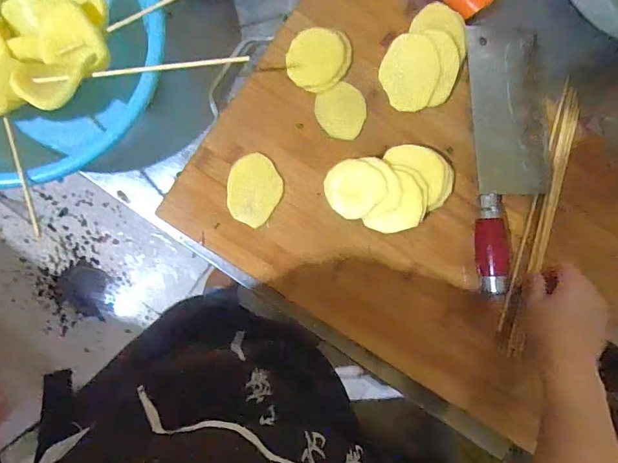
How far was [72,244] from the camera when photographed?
130.9 centimetres

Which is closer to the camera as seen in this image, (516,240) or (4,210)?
(516,240)

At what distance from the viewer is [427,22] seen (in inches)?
18.35

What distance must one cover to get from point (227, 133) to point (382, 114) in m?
0.172

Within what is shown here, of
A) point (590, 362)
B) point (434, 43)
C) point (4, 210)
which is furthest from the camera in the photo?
point (4, 210)

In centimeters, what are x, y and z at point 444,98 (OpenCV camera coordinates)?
(15.0, -14.7, 47.2)

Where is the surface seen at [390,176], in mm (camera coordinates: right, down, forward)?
(85, -58, 445)

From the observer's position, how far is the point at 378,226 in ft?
1.479

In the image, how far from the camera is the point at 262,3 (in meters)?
0.520

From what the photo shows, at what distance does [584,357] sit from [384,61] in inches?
14.00

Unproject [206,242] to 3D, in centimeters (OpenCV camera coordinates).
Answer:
(-10.8, 1.1, 45.1)

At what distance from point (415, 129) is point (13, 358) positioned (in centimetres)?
137.4

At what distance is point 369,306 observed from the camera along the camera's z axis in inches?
18.52

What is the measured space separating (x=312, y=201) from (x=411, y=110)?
0.487 ft

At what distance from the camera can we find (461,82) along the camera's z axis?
48.3 cm

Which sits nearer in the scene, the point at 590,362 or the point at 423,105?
the point at 590,362

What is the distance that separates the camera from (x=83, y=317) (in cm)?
130.8

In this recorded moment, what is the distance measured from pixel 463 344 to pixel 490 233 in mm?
125

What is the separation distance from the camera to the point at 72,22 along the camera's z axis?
0.402 meters

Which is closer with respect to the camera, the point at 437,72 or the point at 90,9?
the point at 90,9

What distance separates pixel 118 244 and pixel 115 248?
15mm

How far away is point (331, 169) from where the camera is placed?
463 mm

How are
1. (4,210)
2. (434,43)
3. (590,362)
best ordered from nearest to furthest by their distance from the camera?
(590,362)
(434,43)
(4,210)
